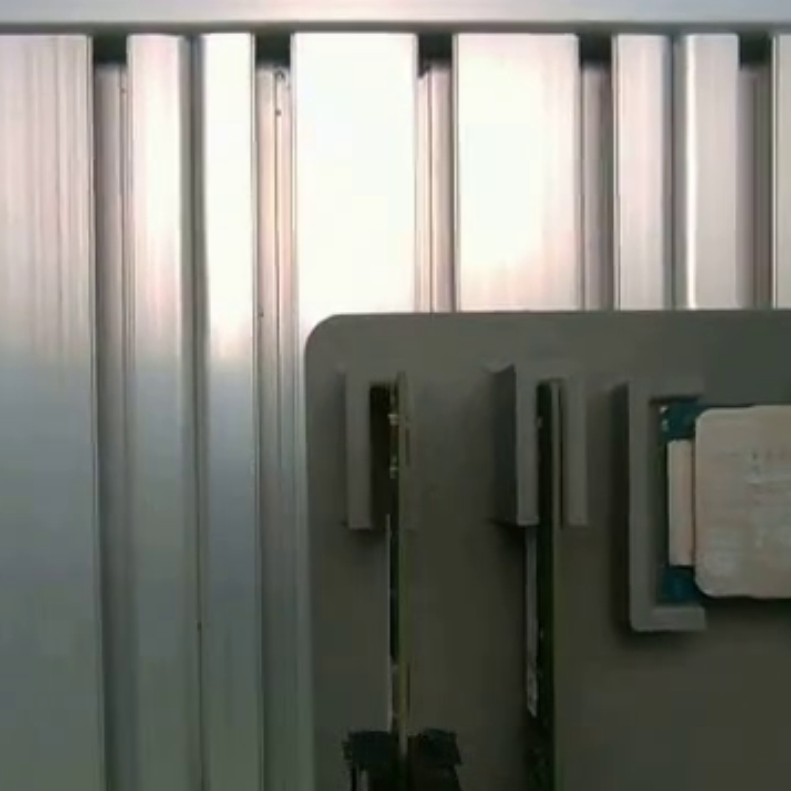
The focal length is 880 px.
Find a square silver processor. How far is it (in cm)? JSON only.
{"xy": [774, 499], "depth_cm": 19.7}
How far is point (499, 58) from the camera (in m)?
0.215
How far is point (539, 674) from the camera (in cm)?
19.7
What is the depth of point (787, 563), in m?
0.197
